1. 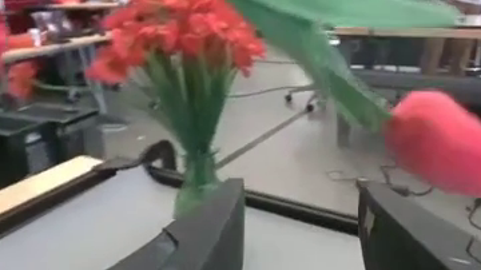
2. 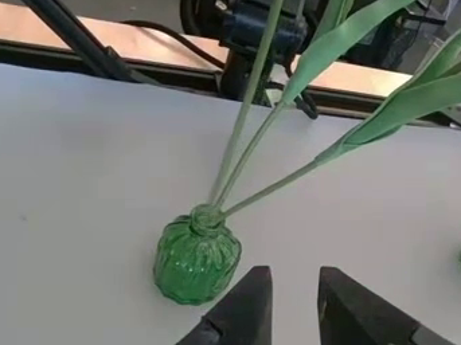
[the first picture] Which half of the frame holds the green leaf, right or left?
right
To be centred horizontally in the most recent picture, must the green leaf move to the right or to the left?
left
